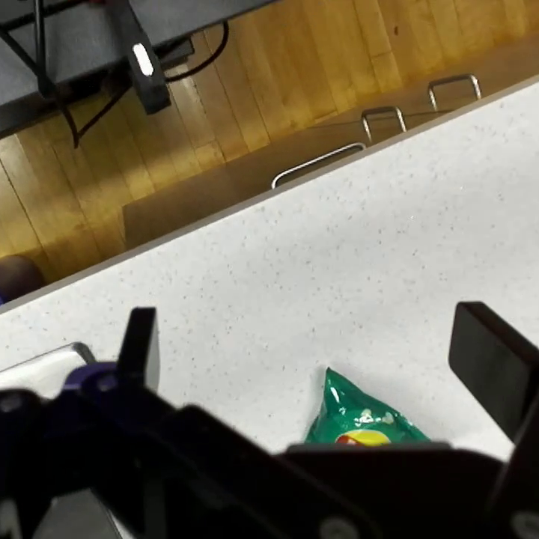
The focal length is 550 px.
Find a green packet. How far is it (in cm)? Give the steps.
Position in the image: (358, 420)
Endpoints: (321, 406), (426, 437)
Span in the image = √((426 − 321)² + (437 − 406)²) = 109 px
Actual span ≈ 8.3 cm
Depth = focal length × actual span ÷ span in the image = 550 × 8.3 ÷ 109 = 41.9 cm
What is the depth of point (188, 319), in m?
0.43
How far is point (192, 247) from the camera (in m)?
0.42
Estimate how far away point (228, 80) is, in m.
1.20
